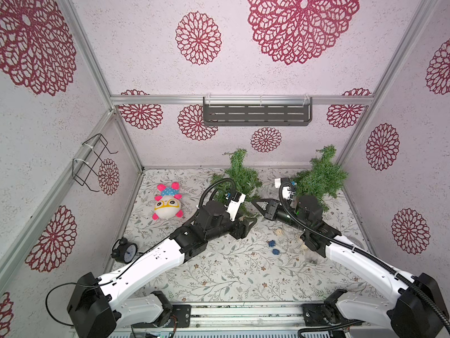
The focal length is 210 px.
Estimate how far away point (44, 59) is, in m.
0.629
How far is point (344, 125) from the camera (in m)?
1.080
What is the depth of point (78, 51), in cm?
77.2
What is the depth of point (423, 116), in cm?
72.8
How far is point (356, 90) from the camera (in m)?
0.934
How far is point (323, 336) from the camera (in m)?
0.722
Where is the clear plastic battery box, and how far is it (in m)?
(311, 257), 0.892 m
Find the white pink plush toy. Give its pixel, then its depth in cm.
(168, 205), 97.5 cm
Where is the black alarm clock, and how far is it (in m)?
(123, 250), 0.838 m
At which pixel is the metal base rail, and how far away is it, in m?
(223, 319), 0.756 m
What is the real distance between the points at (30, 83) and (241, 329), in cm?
100.0
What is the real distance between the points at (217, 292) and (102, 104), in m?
0.933
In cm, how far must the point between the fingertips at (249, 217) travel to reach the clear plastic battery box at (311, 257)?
37.4
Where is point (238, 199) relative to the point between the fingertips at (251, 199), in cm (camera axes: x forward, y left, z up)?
-8.7, 4.8, 0.3
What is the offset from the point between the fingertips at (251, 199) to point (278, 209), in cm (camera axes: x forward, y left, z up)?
-6.6, -7.9, -2.9
